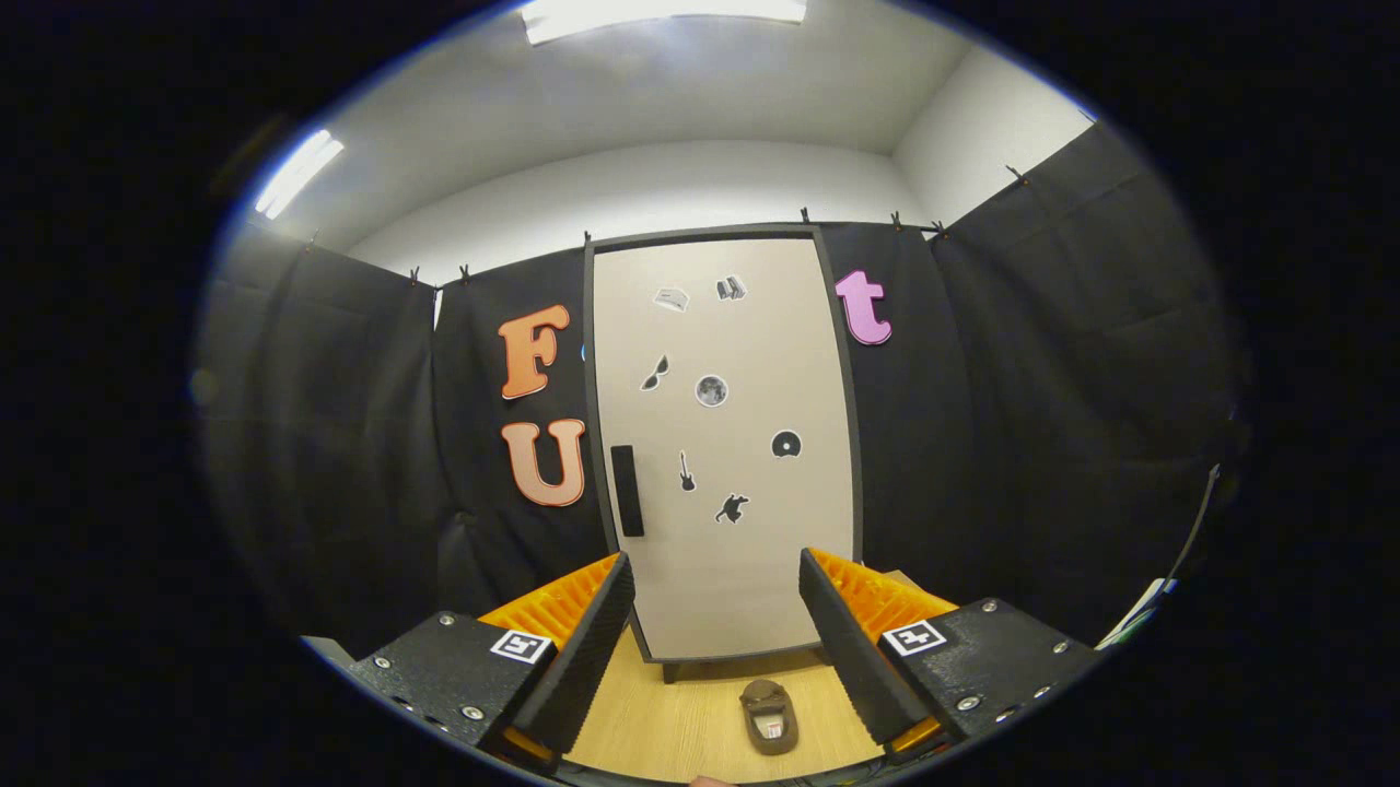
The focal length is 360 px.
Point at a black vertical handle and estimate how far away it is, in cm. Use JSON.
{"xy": [626, 490], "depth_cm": 44.6}
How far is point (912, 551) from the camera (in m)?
0.961
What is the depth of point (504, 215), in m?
1.330
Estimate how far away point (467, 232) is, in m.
1.329
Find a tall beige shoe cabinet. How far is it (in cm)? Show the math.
Location: (727, 448)
Edge pixels: (602, 454), (857, 431)
Span in pixels = √((857 - 602)² + (454 - 431)²) = 256 px
Real span ≈ 34.9 cm
Depth = focal length × real span / span in pixels = 360 × 34.9 / 256 = 49.1 cm
